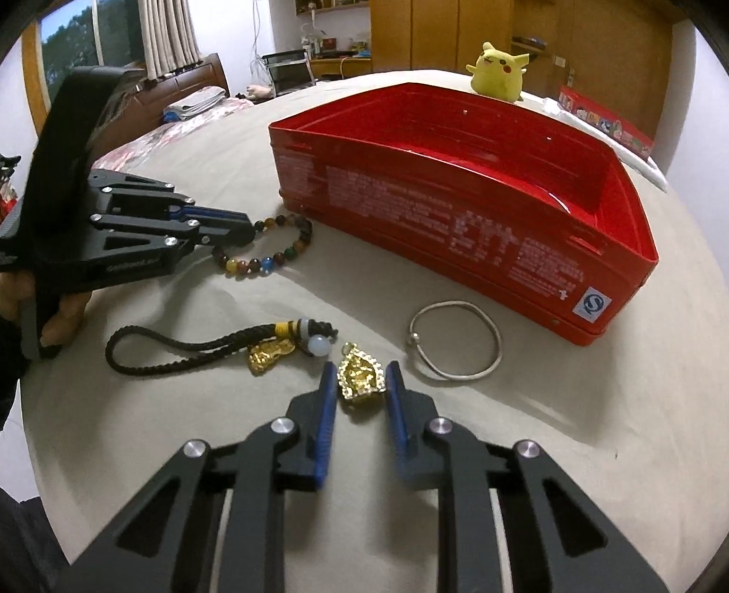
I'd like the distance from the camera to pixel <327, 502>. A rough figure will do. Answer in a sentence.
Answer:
The depth of pixel <327, 502> is 0.09m.
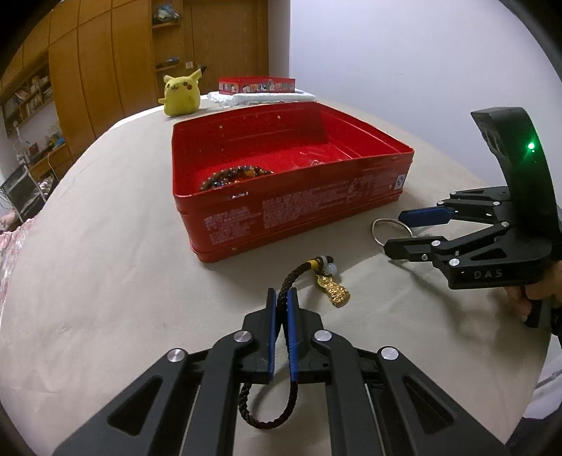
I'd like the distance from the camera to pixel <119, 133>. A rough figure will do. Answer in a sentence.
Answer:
The depth of pixel <119, 133> is 0.55m.
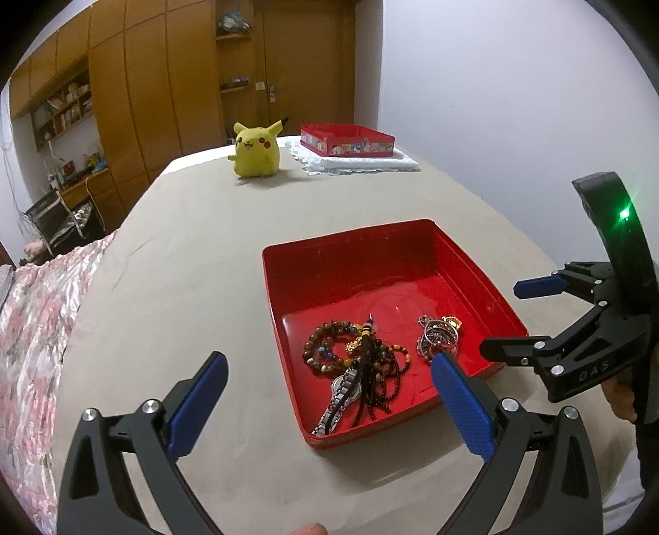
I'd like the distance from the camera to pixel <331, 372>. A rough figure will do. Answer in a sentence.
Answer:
The depth of pixel <331, 372> is 0.26m.
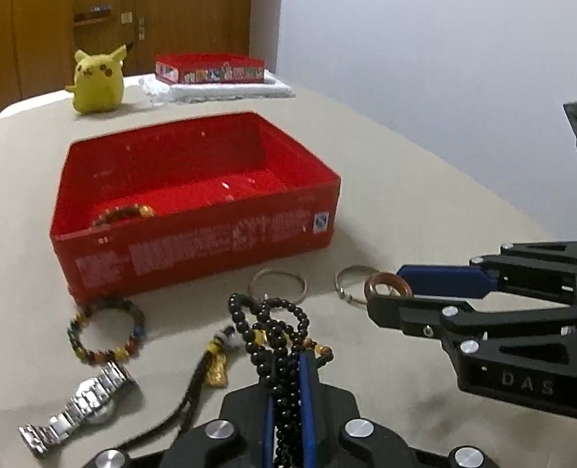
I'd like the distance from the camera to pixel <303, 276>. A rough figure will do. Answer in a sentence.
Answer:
The depth of pixel <303, 276> is 0.30m.
